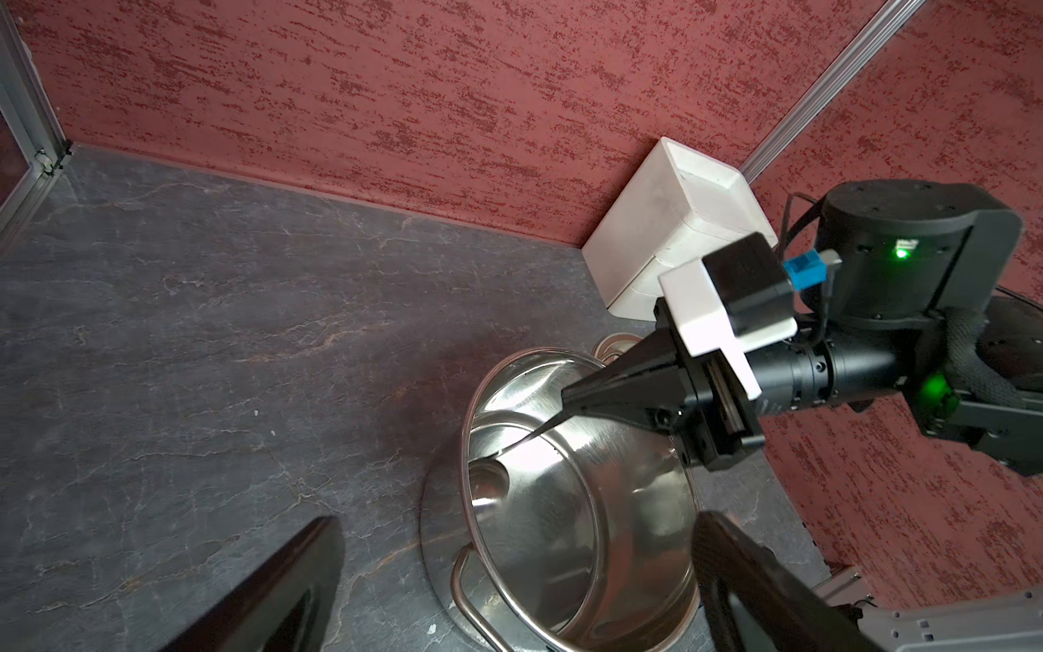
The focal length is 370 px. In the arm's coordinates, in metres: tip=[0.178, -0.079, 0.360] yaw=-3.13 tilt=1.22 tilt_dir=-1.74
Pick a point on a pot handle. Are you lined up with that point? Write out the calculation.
Pot handle: pixel (465, 605)
Spot straight below the gripper: (355, 624)
Gap right in the image ≈ 0.047 m
Gap up in the image ≈ 0.001 m
Image right, in the arm's axes = (cos(yaw), sin(yaw)) = (cos(-3.13), sin(-3.13)) = (-1.000, -0.012)
Image up, in the arm's axes = (-sin(yaw), cos(yaw)) = (0.012, -1.000)
Move = gap right × image right + gap up × image up = 0.047 × (-1.000, -0.012) + 0.001 × (0.012, -1.000) = (-0.047, -0.002) m
New position = tip + move = (0.178, -0.079) + (-0.047, -0.002) = (0.131, -0.081) m
Distance to move = √((-0.047)² + (-0.002)²) = 0.047 m
Lined up (within 0.02 m)? 0.047 ≥ 0.02, so no
